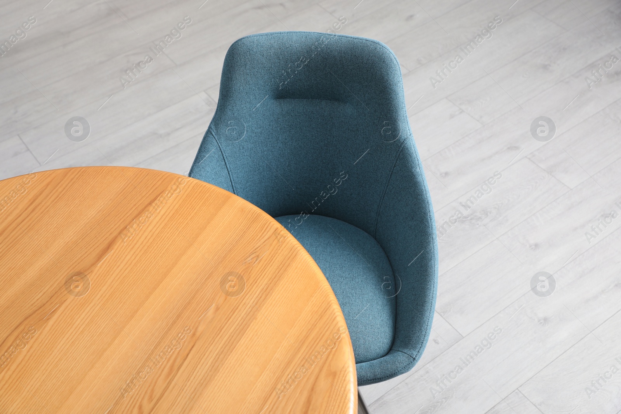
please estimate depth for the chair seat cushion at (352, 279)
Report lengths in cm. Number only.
161
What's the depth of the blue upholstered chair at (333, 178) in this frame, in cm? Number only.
170
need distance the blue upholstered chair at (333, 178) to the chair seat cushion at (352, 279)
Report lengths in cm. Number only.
26
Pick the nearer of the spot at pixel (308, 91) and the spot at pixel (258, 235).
spot at pixel (258, 235)
